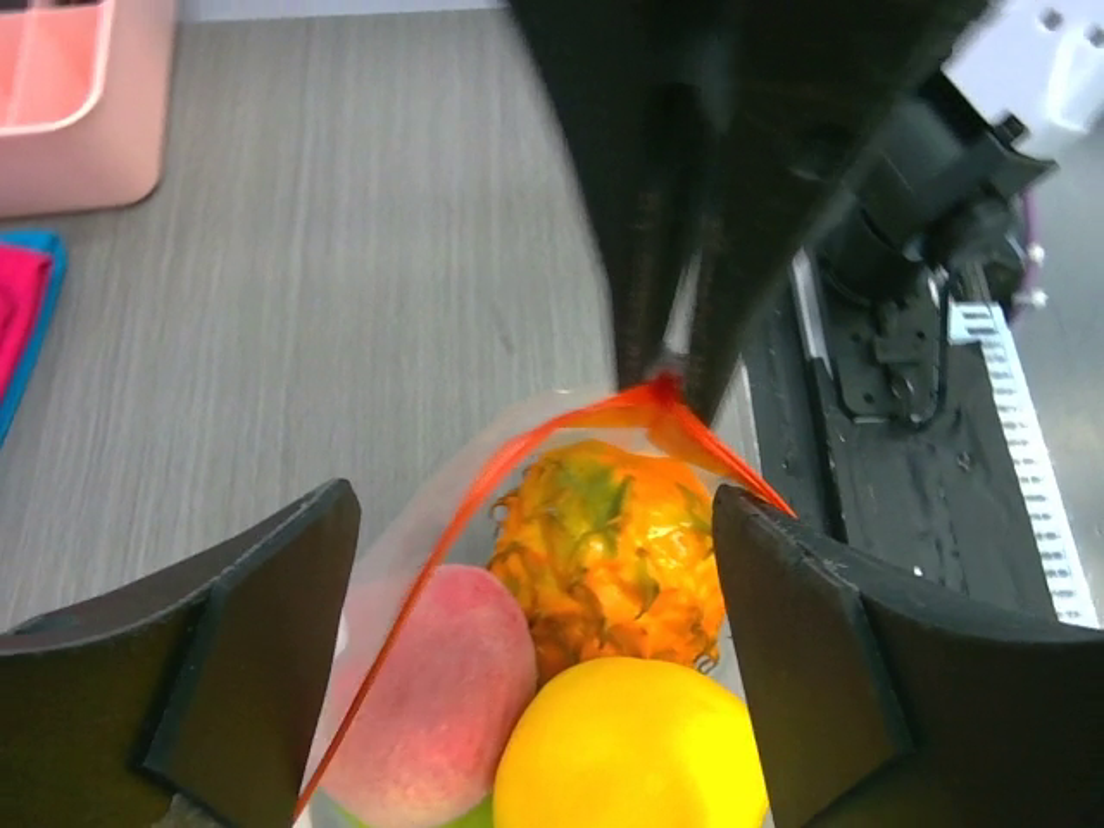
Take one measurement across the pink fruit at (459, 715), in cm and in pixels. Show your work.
Actual size ≈ 4.1 cm
Opposite edges: (380, 673), (505, 739)
Size in pixels = √((505 - 380)² + (739 - 673)²) = 141 px
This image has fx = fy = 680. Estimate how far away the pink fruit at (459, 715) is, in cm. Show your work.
Depth = focal length · actual size / size in pixels = 680 · 4.1 / 141 = 19.8 cm
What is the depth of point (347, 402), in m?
0.41
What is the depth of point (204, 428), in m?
0.41
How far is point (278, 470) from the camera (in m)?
0.40
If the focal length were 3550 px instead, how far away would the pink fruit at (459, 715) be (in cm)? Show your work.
Depth = focal length · actual size / size in pixels = 3550 · 4.1 / 141 = 103.2 cm
